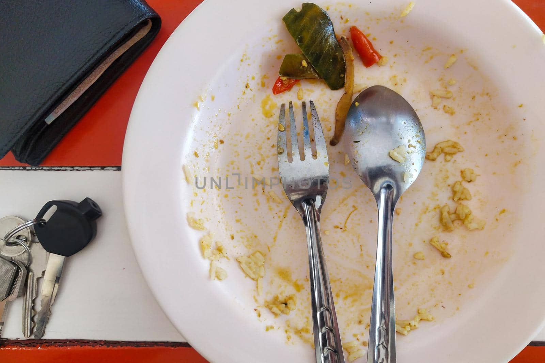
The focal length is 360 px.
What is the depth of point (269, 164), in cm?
21.0
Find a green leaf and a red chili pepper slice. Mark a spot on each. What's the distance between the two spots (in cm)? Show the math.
Green leaf: at (318, 42), depth ≈ 19.6 cm
Red chili pepper slice: at (364, 47), depth ≈ 20.4 cm
Offset in the image plane ≈ 2.7 cm
Depth offset = 20.4 − 19.6 = 0.8 cm
Straight-line distance = √(offset in the image plane² + depth offset²) = √(2.7² + 0.8²) = 2.8 cm
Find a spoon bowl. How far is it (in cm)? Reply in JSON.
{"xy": [382, 136], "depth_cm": 19.9}
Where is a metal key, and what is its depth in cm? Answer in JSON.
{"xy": [62, 246], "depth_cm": 20.5}
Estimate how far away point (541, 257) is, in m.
0.180
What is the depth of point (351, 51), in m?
0.204
